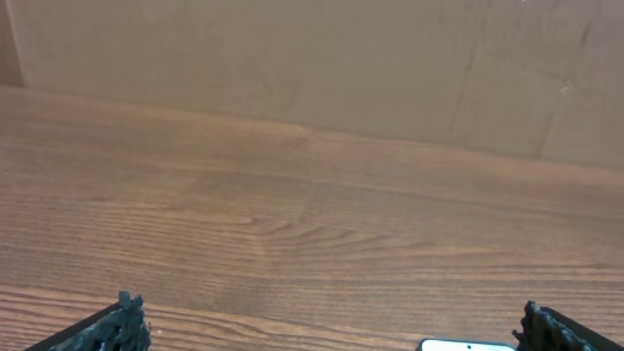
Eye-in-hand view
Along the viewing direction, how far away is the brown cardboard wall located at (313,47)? 57.0 centimetres
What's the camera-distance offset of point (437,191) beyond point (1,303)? 19.4 centimetres
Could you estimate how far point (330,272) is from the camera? 34.8 centimetres
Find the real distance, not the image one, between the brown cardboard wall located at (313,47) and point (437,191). 26.7 centimetres
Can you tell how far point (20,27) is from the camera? 60.1 centimetres
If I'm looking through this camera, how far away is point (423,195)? 47.5 centimetres
